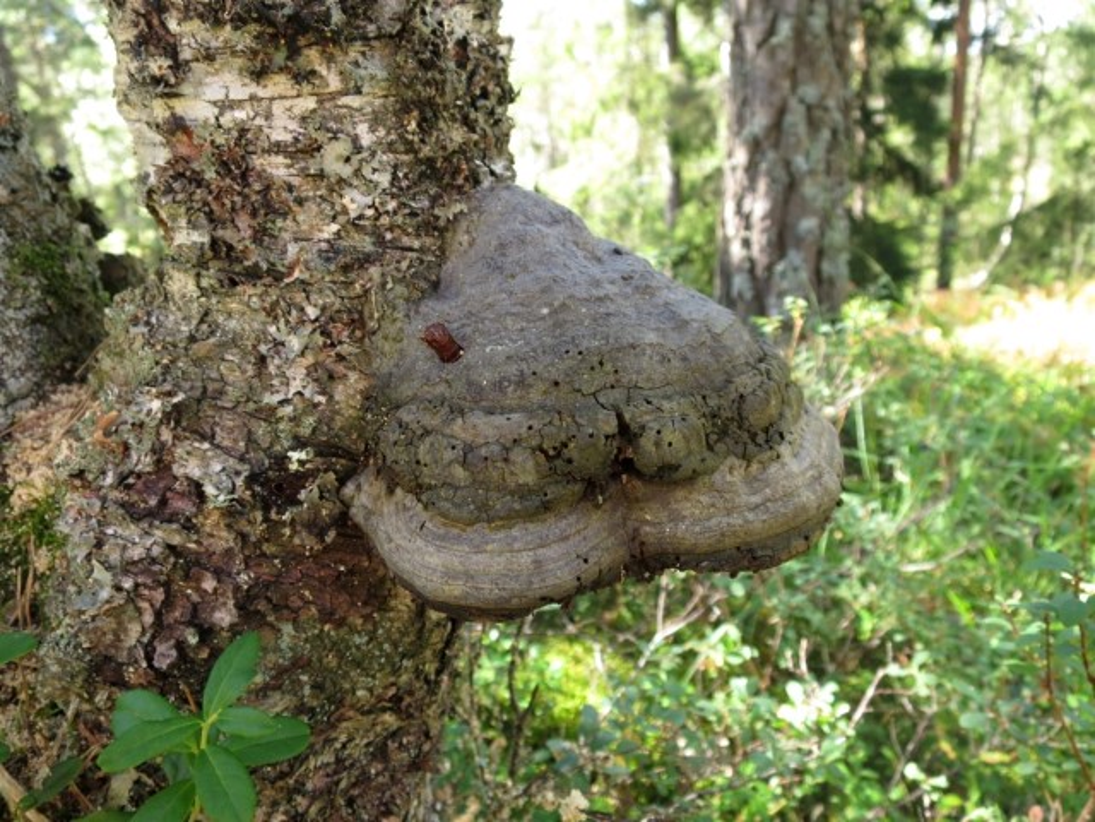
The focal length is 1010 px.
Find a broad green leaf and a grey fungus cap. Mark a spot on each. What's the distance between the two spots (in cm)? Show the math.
Broad green leaf: at (149, 742), depth ≈ 32.8 cm
Grey fungus cap: at (580, 425), depth ≈ 35.3 cm
Gap in the image plane ≈ 17.4 cm
Depth gap = 35.3 - 32.8 = 2.5 cm
Distance = √(gap in the image plane² + depth gap²) = √(17.4² + 2.5²) = 17.6 cm
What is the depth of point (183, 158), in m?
0.392
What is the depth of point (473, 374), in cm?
36.8
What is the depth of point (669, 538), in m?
0.372
